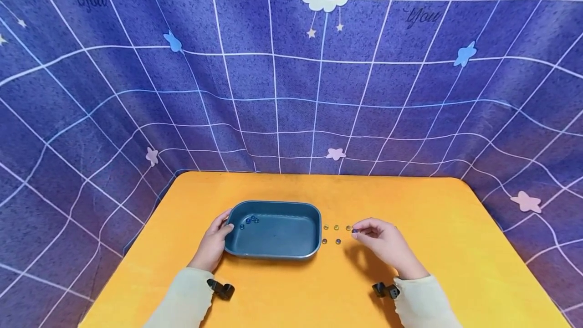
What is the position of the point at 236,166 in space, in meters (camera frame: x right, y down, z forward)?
(-0.211, 0.010, 0.753)

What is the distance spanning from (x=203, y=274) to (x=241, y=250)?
0.389 ft

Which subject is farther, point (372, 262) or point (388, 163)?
point (388, 163)

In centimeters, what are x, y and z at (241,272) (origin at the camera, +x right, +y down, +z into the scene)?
(-13.4, 29.0, 52.3)

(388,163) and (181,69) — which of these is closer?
(181,69)

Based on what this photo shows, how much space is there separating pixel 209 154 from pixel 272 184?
23.6cm

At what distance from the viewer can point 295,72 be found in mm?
482

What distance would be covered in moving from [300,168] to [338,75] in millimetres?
368

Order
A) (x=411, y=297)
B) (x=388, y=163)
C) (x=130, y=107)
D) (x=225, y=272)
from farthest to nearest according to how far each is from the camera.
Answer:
(x=388, y=163), (x=130, y=107), (x=225, y=272), (x=411, y=297)

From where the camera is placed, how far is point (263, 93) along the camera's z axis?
0.526m

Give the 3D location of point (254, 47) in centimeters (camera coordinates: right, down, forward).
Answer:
(-9.0, -27.2, 45.6)

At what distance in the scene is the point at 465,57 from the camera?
457mm

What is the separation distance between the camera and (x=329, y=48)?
424mm

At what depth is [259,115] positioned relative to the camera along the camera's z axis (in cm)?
56.7

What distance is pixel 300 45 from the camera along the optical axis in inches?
16.87

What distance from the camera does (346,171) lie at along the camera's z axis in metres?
0.755

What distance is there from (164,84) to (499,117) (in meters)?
0.856

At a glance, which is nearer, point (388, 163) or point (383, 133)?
point (383, 133)

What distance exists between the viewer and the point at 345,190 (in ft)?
2.344

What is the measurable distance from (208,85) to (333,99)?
0.301 meters

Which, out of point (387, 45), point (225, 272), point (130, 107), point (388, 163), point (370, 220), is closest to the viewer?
point (387, 45)

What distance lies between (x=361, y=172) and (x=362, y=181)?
3.7 cm

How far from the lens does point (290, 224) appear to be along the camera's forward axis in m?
0.617
